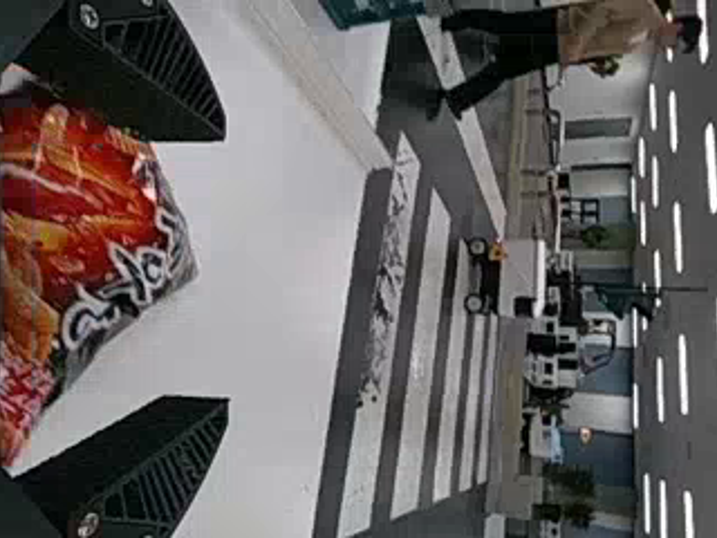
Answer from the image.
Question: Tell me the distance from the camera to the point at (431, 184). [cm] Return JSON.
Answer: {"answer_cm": 355.2}

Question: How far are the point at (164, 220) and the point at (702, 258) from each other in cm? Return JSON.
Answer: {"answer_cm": 778.1}

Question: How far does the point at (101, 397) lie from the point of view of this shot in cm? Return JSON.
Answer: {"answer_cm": 35.3}

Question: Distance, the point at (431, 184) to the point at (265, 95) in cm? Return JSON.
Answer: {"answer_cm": 313.9}

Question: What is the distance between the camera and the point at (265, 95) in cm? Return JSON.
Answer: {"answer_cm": 51.0}

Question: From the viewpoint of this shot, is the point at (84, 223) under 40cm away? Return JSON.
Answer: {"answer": true}

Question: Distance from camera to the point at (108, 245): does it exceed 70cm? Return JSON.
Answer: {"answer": false}

